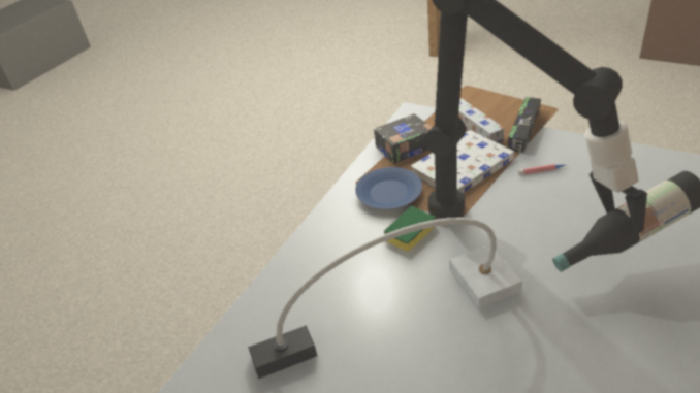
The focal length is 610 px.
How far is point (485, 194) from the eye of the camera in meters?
1.38

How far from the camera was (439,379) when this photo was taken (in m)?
1.02

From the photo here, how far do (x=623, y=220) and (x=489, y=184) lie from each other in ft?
1.21

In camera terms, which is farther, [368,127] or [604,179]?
[368,127]

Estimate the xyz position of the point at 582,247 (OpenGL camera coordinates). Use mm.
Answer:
(428, -93, -1105)

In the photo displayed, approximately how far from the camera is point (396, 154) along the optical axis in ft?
4.92

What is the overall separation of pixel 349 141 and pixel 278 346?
1.83m

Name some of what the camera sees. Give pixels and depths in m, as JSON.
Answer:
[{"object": "sponge", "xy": [408, 220], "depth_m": 1.302}, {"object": "box", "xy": [402, 137], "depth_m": 1.500}, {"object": "plate", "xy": [388, 188], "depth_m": 1.434}, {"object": "bottle", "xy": [658, 217], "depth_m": 1.087}]

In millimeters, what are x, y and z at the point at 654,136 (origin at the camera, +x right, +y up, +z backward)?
(1310, 259, -2594)

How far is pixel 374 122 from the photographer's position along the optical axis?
2931 mm

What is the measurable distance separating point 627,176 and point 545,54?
25.6 centimetres

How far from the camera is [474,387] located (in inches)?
39.36

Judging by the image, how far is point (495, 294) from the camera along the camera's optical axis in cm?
112.0

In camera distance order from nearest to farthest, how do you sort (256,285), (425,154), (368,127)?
(256,285) → (425,154) → (368,127)

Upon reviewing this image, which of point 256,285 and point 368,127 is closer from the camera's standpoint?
point 256,285

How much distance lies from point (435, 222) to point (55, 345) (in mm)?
1594

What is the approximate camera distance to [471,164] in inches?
56.60

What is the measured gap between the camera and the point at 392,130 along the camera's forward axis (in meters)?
1.53
